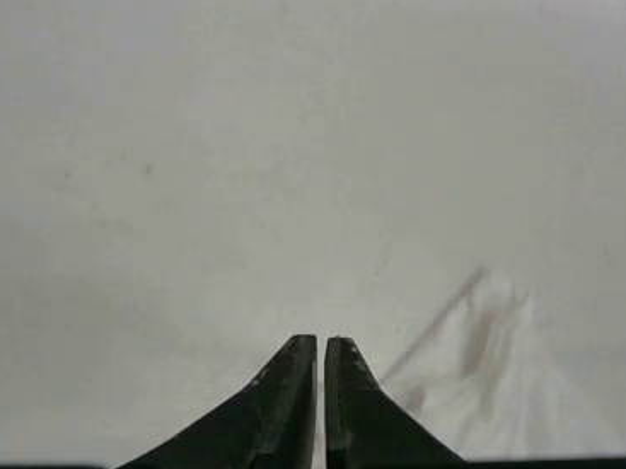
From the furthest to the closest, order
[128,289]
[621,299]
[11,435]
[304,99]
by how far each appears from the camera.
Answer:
[621,299] → [304,99] → [128,289] → [11,435]

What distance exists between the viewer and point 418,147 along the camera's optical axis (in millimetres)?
420

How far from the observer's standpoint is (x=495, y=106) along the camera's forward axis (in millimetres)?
457

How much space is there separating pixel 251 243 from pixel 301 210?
0.036m

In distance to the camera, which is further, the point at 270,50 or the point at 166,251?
the point at 270,50

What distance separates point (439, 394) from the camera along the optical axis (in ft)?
1.171

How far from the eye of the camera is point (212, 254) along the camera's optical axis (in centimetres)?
34.4

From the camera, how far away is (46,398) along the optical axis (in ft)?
0.956

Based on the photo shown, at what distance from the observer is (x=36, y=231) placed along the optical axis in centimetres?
31.9

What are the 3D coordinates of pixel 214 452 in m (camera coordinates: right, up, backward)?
(-0.012, -0.027, -0.081)

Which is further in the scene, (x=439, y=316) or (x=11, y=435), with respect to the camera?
(x=439, y=316)

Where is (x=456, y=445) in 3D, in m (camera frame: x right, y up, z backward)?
(0.077, -0.114, -0.349)

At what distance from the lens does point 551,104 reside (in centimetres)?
47.9

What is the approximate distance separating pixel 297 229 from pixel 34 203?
0.434 ft

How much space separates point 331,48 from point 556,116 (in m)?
0.173

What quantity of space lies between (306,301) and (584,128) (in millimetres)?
264

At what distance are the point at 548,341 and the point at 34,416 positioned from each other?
0.939 feet

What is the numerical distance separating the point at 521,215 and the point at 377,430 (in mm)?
364

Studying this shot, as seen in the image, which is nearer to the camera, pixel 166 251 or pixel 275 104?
pixel 166 251

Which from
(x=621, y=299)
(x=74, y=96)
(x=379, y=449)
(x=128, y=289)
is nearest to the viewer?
(x=379, y=449)

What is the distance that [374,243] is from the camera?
0.381m

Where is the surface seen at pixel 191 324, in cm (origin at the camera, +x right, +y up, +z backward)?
(-5.9, -4.5, -32.6)

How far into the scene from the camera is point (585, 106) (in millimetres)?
491
